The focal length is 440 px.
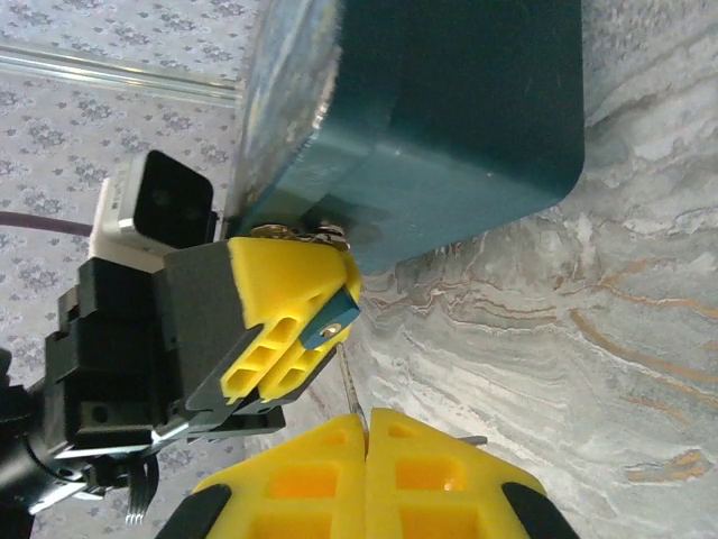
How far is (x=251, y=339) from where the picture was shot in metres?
0.14

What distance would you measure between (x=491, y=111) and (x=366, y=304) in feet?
0.62

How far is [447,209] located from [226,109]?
809mm

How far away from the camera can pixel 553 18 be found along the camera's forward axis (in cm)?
12.4

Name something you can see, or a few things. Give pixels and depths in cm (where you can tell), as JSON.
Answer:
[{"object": "worktop", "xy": [583, 337], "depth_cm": 14.0}, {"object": "thin key", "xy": [351, 393]}]

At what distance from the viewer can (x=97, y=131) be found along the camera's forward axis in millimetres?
736

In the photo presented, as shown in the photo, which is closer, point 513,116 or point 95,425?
point 513,116

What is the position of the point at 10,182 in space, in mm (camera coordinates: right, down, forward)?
(-542, -136, 672)

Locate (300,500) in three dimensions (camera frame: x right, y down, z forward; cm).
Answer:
(-0.8, 3.2, 6.0)

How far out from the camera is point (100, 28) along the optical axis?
0.67m

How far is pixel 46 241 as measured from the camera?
2.219 ft

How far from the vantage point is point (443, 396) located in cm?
20.8

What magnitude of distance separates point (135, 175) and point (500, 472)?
0.614ft

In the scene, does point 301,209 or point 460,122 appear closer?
point 460,122

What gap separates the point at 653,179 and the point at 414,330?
136 millimetres

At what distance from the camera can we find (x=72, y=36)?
0.68m

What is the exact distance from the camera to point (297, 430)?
0.42 m

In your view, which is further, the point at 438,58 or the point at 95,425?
the point at 95,425
